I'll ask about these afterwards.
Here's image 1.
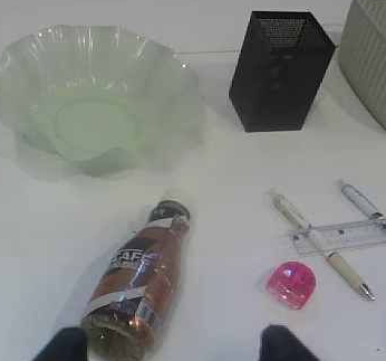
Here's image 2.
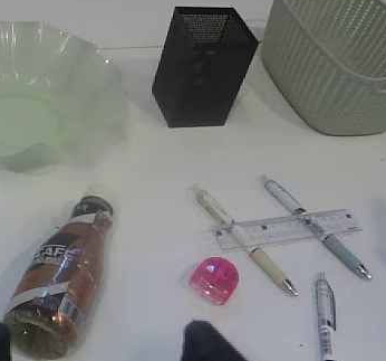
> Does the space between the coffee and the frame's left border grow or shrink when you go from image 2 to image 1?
grow
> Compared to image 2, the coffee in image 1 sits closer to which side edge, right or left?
right
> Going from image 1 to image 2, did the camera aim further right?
yes
